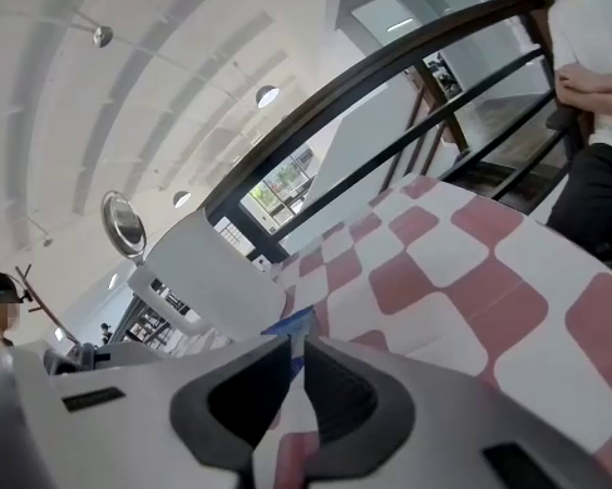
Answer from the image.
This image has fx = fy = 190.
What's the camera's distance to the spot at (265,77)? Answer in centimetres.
~398.1 cm
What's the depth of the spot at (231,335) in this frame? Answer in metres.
~0.306 m
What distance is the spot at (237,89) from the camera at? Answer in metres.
~3.774 m
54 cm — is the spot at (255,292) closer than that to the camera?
Yes
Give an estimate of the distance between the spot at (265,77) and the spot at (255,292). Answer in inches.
~234.4 in
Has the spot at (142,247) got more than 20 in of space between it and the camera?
No
